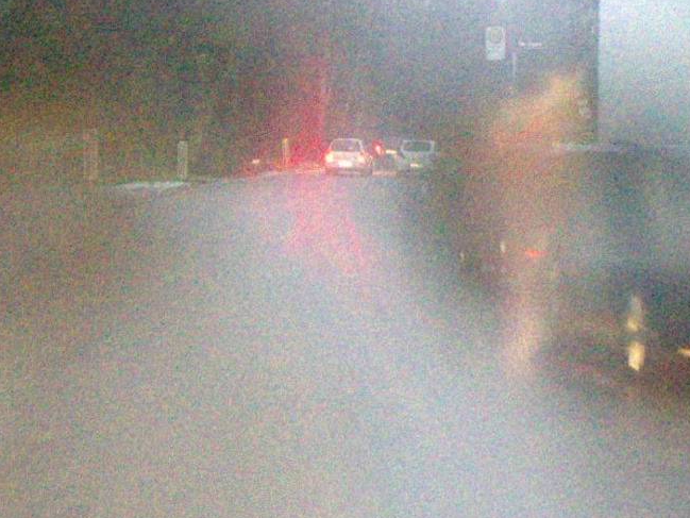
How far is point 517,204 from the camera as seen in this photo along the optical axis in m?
16.7

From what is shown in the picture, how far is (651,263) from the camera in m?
10.3

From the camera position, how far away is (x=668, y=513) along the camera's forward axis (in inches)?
285

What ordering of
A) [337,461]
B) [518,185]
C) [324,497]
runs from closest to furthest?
1. [324,497]
2. [337,461]
3. [518,185]

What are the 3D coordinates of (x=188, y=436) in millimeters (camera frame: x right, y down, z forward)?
(-762, 819, 8386)

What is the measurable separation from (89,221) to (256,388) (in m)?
17.8

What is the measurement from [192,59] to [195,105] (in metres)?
1.65

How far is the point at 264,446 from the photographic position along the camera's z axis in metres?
8.29

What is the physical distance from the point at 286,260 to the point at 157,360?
8983 mm

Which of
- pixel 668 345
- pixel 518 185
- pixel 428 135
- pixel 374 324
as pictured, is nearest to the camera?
pixel 668 345

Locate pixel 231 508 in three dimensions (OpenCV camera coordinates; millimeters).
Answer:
(-472, 980, 7187)

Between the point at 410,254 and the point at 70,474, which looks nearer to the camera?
the point at 70,474

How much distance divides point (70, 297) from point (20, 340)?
2.98m

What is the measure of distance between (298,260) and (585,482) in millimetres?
12316

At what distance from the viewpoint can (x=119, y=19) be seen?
49.2 m

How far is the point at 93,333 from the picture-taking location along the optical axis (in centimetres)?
1227

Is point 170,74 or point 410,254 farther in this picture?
point 170,74

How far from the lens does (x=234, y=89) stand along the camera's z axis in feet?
222

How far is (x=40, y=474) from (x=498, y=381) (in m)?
3.78

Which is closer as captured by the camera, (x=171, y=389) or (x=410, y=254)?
(x=171, y=389)

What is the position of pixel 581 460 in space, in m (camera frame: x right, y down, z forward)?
(1.09, 0.88, 8.16)

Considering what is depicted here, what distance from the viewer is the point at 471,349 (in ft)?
38.5

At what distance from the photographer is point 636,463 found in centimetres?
826
